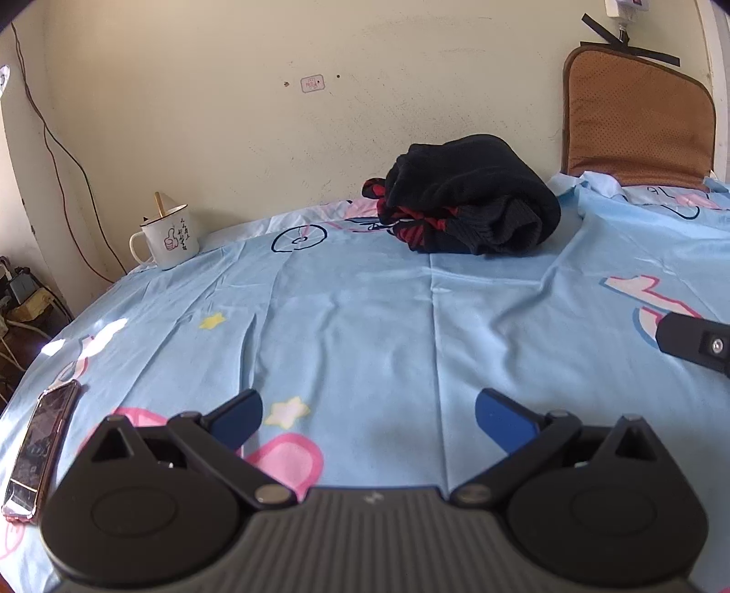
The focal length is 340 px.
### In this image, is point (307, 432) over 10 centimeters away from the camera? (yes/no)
Yes.

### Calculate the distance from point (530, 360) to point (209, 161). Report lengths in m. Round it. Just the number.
0.54

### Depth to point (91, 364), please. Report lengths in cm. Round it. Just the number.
27

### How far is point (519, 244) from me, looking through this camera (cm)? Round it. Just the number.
28

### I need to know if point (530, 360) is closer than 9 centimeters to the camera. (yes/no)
No.

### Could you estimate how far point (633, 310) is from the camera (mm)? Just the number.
194

